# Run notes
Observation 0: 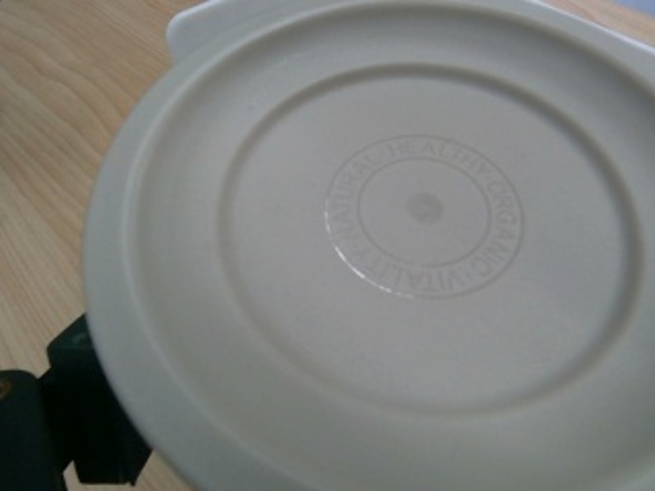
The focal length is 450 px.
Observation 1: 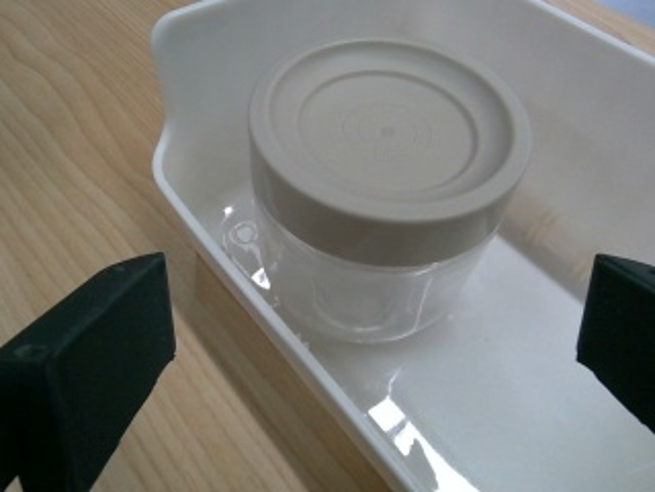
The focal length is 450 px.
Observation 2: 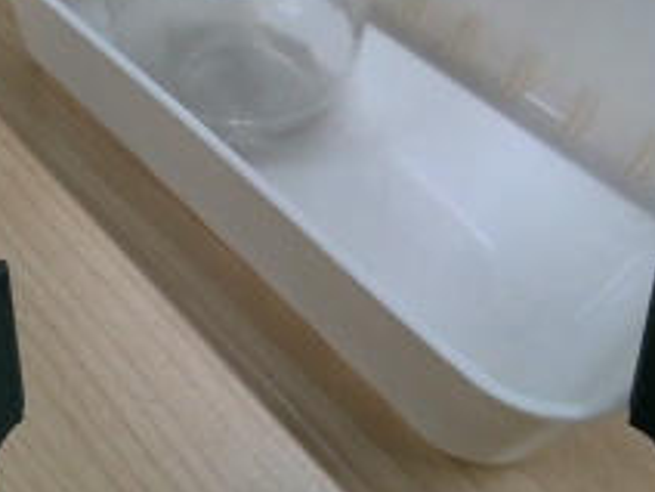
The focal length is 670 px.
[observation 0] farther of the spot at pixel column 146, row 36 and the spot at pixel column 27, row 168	the spot at pixel column 146, row 36
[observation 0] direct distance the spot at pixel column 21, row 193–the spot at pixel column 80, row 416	236 mm
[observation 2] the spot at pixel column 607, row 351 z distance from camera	191 mm
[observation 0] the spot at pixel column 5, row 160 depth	269 mm
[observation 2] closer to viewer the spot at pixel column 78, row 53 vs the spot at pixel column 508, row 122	the spot at pixel column 78, row 53
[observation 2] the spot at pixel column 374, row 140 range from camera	230 mm
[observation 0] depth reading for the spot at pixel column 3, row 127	287 mm
